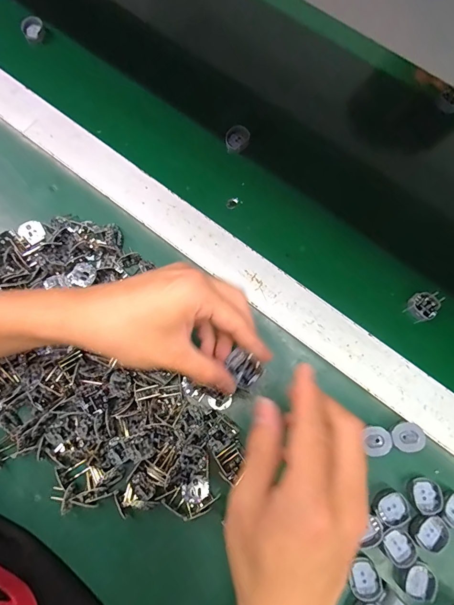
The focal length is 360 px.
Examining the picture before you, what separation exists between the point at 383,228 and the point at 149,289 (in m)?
0.94

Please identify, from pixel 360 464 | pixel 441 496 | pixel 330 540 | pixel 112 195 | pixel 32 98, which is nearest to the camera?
pixel 330 540

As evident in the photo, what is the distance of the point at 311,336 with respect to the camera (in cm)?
36.5

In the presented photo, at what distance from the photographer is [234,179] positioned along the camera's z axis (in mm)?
426

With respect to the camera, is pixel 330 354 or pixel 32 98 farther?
pixel 32 98

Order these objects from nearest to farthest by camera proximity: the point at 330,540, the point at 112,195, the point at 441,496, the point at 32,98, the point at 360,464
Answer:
the point at 330,540 → the point at 360,464 → the point at 441,496 → the point at 112,195 → the point at 32,98

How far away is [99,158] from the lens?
0.42m

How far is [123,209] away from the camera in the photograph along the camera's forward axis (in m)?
0.40

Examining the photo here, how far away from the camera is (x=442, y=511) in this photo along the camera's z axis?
1.036ft

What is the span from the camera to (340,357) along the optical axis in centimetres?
36.0

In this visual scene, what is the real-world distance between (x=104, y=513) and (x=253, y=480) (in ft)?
0.61

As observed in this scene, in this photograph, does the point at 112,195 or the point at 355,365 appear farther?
the point at 112,195

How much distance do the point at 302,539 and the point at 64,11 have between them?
1.63 meters

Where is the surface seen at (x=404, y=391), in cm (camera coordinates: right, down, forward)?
(17.1, 8.6, 35.1)

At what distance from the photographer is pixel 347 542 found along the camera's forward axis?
18.8cm

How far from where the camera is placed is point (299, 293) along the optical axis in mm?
377

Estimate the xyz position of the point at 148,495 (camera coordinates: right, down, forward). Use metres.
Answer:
(-0.065, 0.162, 0.305)

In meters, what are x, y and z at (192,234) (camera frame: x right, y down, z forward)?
(-0.037, -0.073, 0.393)

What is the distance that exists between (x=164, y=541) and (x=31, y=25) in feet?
2.04

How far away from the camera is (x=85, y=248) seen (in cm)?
37.2

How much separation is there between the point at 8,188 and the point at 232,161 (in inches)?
10.08

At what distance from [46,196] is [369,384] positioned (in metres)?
0.40

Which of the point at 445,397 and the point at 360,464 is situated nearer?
the point at 360,464
